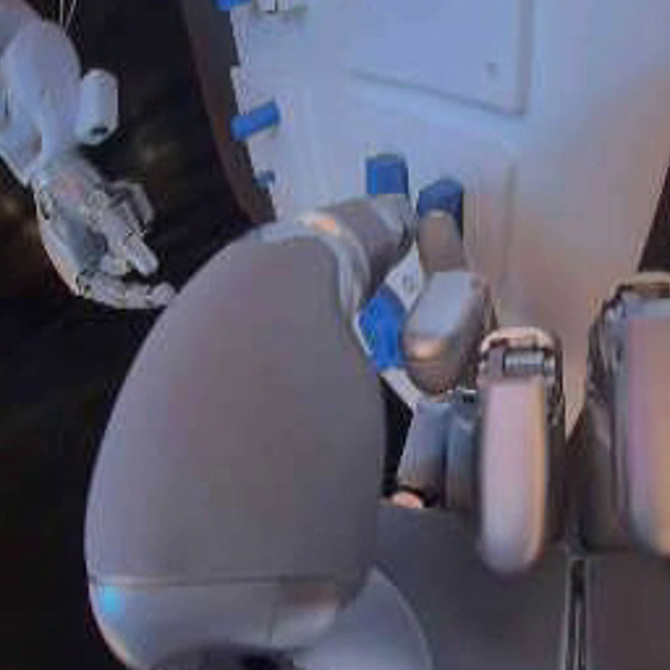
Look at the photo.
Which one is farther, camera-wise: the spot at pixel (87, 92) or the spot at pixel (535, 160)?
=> The spot at pixel (87, 92)
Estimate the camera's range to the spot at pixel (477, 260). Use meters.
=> 0.156 m
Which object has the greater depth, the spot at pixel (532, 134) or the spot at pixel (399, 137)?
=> The spot at pixel (399, 137)
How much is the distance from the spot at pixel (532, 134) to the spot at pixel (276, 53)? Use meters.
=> 0.208 m
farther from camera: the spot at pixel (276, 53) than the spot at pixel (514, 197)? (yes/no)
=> Yes
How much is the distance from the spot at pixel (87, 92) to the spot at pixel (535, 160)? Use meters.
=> 0.341 m
